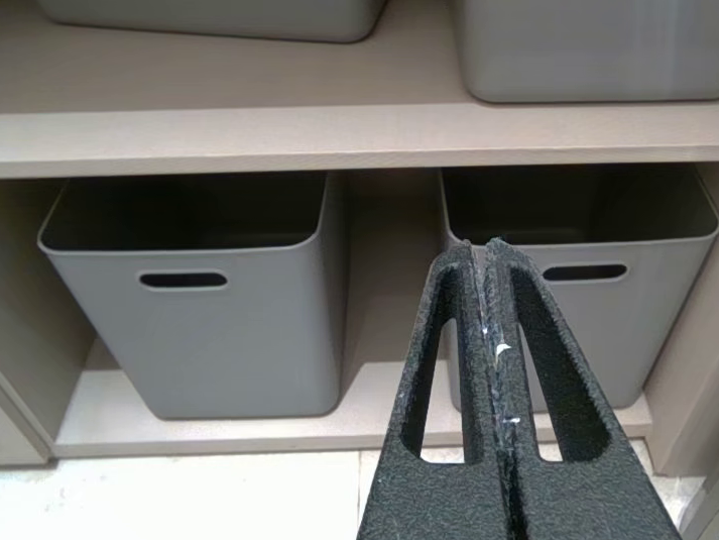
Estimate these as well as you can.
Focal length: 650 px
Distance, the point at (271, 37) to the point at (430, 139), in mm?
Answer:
213 mm
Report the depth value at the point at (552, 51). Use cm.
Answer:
49.0 cm
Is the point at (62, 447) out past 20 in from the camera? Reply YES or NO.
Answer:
YES
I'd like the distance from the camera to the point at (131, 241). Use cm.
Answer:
76.0 cm
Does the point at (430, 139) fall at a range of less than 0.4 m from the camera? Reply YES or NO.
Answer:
NO
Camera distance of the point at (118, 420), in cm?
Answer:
81.7 cm
